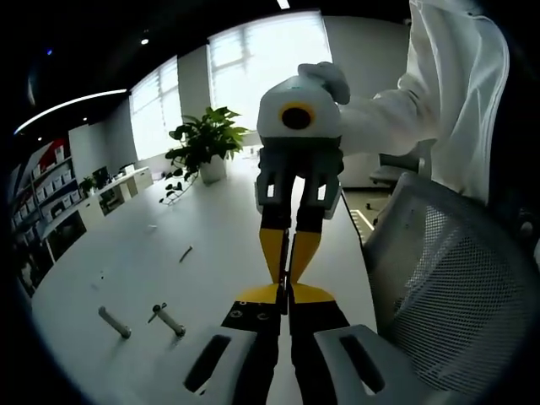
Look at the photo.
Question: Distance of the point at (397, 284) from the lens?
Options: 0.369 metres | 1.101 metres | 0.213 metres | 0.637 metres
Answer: 0.213 metres

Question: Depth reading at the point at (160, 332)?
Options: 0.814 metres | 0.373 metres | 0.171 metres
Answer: 0.171 metres

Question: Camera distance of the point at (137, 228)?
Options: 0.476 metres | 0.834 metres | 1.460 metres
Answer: 0.476 metres

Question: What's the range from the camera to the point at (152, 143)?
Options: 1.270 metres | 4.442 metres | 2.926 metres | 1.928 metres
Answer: 2.926 metres

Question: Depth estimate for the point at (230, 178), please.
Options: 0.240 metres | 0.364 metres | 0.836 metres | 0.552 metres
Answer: 0.836 metres

